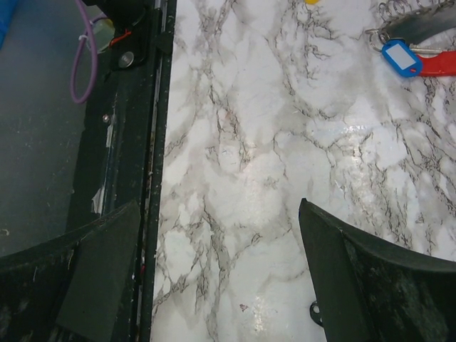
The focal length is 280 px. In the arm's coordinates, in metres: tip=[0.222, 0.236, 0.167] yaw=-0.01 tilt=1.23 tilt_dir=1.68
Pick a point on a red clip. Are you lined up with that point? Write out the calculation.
Red clip: at (442, 64)
Where the gripper would land if lowered straight down: (274, 238)
Offset right in the image ~ 0.179 m
Offset up in the image ~ 0.156 m
Image right, in the arm's axes = (cos(yaw), sin(yaw)) = (cos(-0.01), sin(-0.01)) = (1.000, -0.010)
Image up, in the arm's axes = (-sin(yaw), cos(yaw)) = (0.010, 1.000)
Move = offset right * image right + offset up * image up = 0.179 * (1.000, -0.010) + 0.156 * (0.010, 1.000) = (0.181, 0.154) m
Goal = tip + move = (0.222, 0.236) + (0.181, 0.154) = (0.403, 0.390) m
Distance to move = sqrt(0.181**2 + 0.154**2) = 0.238 m
Lined up (within 0.02 m)? 0.238 >= 0.02, so no
